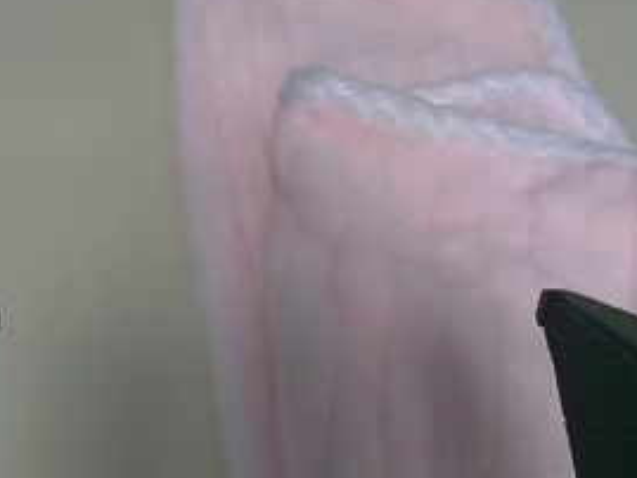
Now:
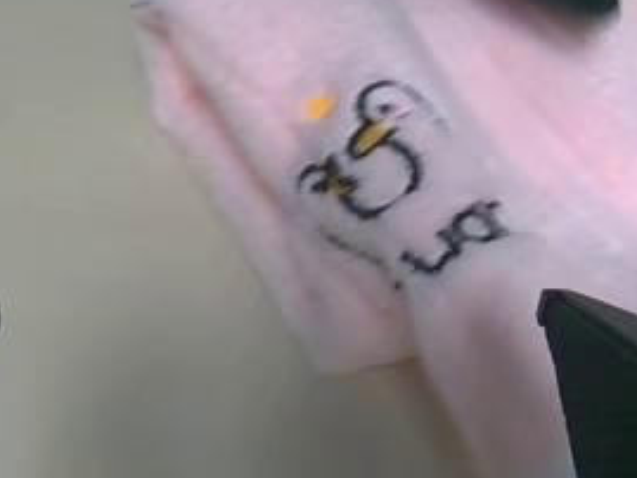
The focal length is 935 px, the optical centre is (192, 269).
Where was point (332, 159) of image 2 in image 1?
moved
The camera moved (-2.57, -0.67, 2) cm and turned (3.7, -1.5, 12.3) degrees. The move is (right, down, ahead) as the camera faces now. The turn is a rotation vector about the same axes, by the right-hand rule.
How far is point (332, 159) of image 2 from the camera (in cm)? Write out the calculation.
In image 1: it moved, so can't triangulate
Depth ≈ 24.2 cm
